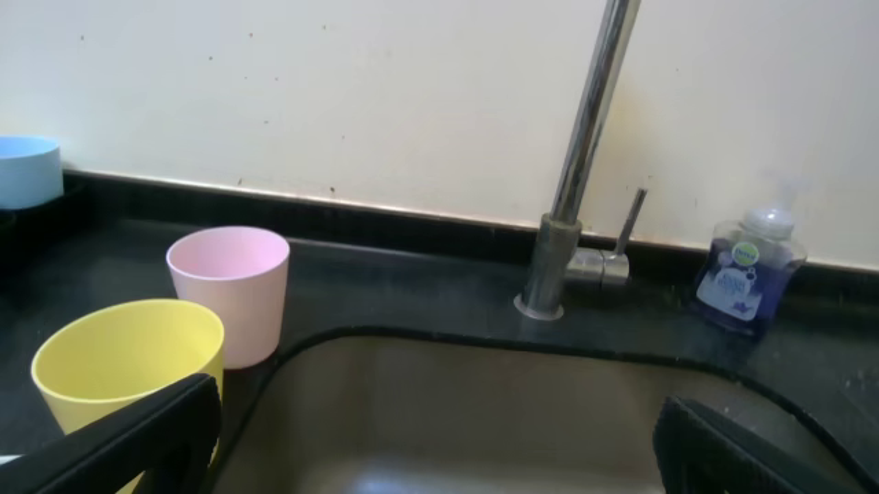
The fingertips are 17.4 cm off the counter.
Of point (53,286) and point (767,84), point (53,286) is lower.
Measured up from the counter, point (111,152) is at 7.1 cm.
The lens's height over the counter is 24.7 cm.
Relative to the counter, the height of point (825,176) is 14.3 cm.
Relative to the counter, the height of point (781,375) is 0.0 cm.
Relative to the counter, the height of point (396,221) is 3.9 cm.
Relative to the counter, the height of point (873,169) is 15.7 cm.
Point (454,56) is 21.0 cm above the counter.
